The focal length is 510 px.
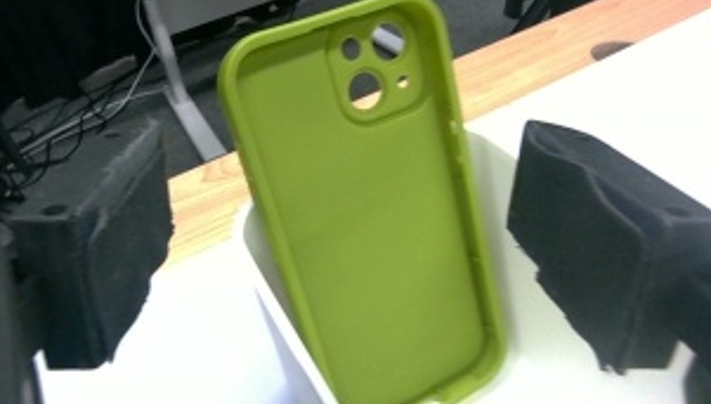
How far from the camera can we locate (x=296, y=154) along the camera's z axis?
16.4cm

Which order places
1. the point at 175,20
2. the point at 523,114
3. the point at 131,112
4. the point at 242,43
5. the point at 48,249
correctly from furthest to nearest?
the point at 131,112
the point at 175,20
the point at 523,114
the point at 242,43
the point at 48,249

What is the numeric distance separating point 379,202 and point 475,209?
1.44 inches

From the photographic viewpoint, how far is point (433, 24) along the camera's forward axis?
167mm

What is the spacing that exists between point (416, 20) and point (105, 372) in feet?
0.666

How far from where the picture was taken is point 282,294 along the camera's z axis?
0.177 m

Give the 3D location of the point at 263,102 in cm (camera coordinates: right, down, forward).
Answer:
(-2.9, -3.1, 15.5)

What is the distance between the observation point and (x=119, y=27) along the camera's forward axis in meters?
1.751

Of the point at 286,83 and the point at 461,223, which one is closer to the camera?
the point at 286,83

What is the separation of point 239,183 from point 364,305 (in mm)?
186

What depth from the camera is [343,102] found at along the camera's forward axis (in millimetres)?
169

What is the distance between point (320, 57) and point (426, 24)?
0.038 m

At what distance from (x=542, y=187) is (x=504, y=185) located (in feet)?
0.284

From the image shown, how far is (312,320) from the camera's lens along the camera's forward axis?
18.2cm

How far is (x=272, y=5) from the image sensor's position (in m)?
2.032

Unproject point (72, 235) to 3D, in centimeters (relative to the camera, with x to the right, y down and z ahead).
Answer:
(-3.9, 0.5, 6.7)

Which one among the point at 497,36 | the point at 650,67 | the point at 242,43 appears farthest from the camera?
the point at 497,36

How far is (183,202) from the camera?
1.107ft

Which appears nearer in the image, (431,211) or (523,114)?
(431,211)

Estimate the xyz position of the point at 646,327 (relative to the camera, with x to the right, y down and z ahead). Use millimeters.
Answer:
(43, 19, 82)

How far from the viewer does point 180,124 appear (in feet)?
5.204

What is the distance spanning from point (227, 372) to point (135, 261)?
0.520 feet

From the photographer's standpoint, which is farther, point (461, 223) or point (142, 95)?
point (142, 95)
